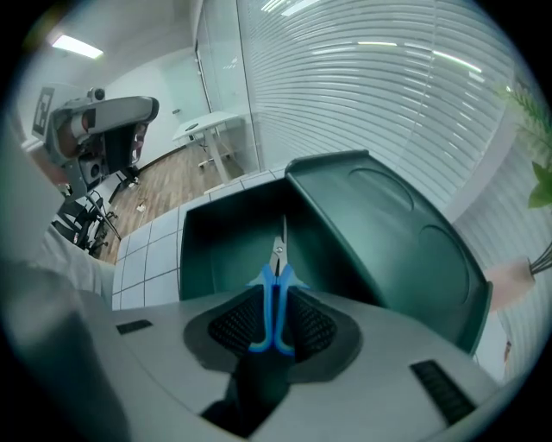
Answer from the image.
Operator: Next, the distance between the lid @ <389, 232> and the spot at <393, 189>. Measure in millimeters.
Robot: 71 mm.
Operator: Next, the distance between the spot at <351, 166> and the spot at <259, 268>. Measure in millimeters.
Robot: 171 mm.
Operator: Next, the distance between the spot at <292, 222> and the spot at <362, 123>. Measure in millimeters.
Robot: 351 mm.
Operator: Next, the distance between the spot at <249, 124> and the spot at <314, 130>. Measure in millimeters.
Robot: 699 mm.
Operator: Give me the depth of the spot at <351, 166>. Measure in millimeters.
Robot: 147 mm.
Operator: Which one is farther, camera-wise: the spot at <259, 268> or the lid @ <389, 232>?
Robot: The spot at <259, 268>.
